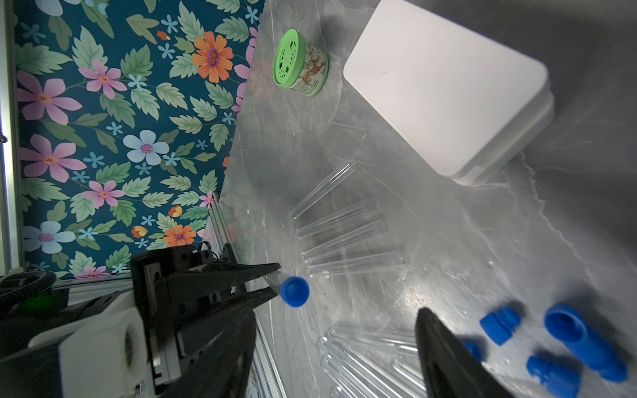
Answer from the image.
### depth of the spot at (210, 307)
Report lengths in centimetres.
19.8 centimetres

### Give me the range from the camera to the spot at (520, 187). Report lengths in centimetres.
14.7 centimetres

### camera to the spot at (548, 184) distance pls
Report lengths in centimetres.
13.7 centimetres

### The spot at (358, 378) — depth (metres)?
0.230 metres

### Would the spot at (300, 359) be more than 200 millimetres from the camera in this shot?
yes

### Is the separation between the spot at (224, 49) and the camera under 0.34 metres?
no

